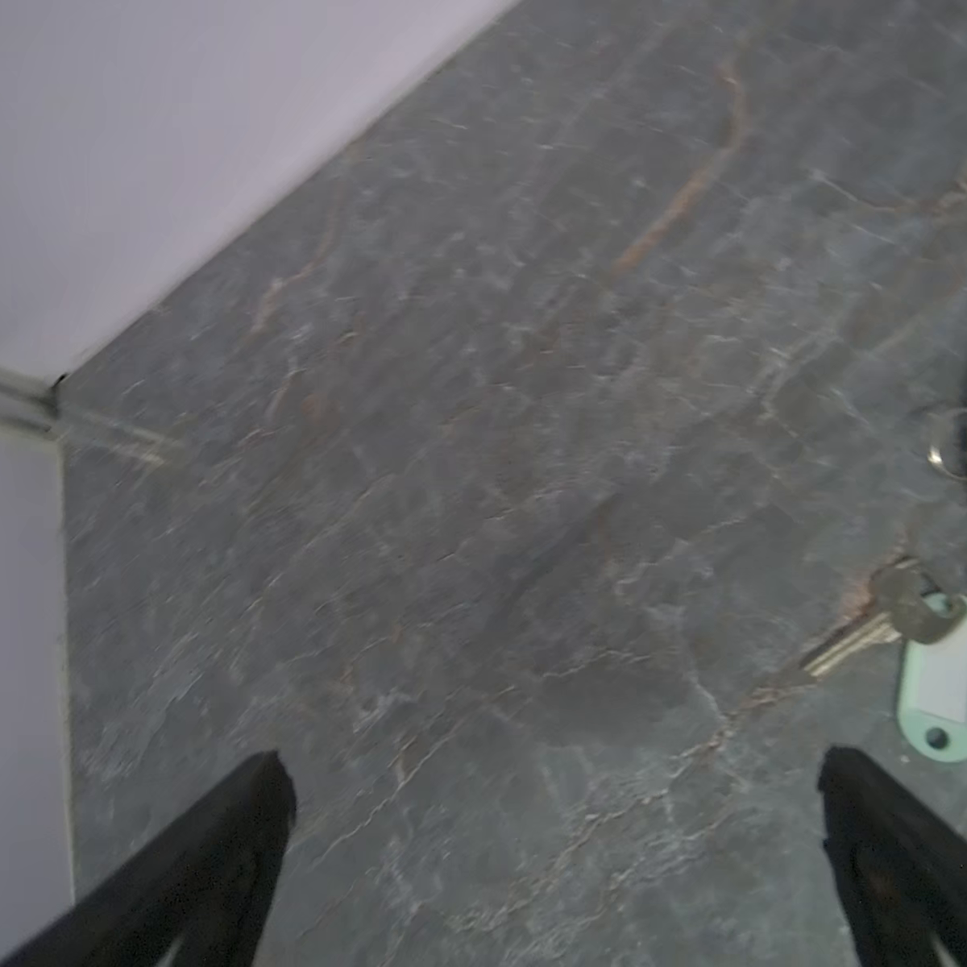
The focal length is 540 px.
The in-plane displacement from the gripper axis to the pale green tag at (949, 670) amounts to 133 mm right and 44 mm down.
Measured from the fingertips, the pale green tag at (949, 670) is 156 mm away.
